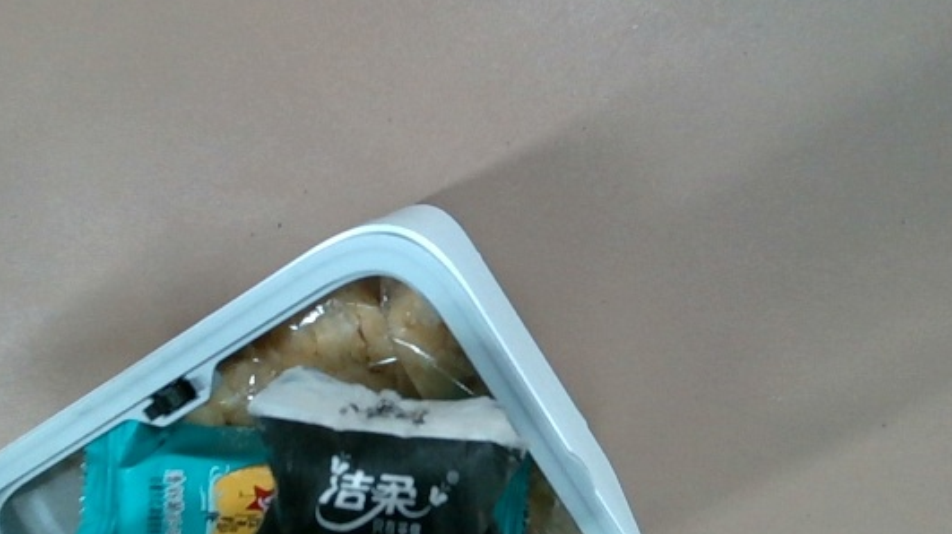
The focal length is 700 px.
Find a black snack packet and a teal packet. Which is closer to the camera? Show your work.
Black snack packet: pixel (389, 481), depth: about 11.7 cm
Teal packet: pixel (181, 490), depth: about 16.0 cm
Compare the depths: 11.7 < 16.0
Answer: black snack packet
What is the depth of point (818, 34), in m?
0.246
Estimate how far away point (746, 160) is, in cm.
25.5
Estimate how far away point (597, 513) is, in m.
0.152
